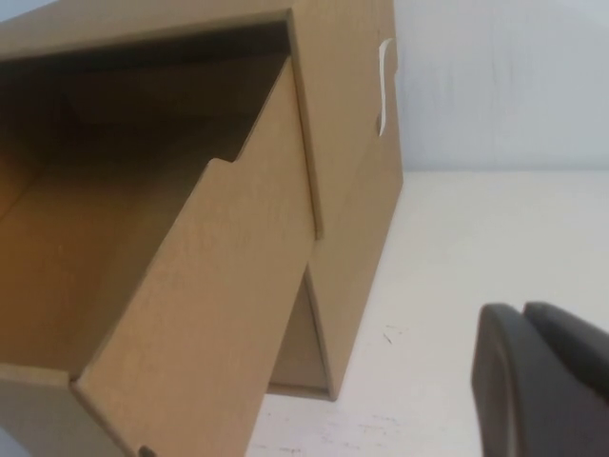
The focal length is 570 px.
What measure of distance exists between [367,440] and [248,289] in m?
0.183

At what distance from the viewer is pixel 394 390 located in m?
0.447

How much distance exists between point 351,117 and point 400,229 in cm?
22.8

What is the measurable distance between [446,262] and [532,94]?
0.757 feet

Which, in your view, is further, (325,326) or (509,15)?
(509,15)

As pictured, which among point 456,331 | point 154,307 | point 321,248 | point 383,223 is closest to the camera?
point 154,307

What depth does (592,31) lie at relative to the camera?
23.46 inches

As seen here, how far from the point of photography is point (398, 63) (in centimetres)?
66.9

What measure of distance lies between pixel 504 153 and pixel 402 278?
244 mm

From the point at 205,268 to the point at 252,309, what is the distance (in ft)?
0.196

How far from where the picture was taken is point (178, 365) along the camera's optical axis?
0.774ft

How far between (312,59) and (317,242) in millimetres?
123

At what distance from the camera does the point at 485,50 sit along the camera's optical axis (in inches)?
25.20

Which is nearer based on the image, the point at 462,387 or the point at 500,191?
the point at 462,387

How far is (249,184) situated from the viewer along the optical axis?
0.943ft

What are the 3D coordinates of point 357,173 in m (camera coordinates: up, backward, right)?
(0.053, -0.494, 0.052)

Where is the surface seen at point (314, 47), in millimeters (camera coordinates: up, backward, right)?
(112, -345, 11)

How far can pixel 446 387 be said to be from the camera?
1.441 feet

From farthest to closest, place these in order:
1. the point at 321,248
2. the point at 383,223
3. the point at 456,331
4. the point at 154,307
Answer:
the point at 383,223 → the point at 456,331 → the point at 321,248 → the point at 154,307

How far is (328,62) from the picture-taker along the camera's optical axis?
0.374 metres

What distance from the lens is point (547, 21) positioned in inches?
23.78

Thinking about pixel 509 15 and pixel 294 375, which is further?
pixel 509 15

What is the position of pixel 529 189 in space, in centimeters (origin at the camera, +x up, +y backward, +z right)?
(5.1, -65.8, 26.4)
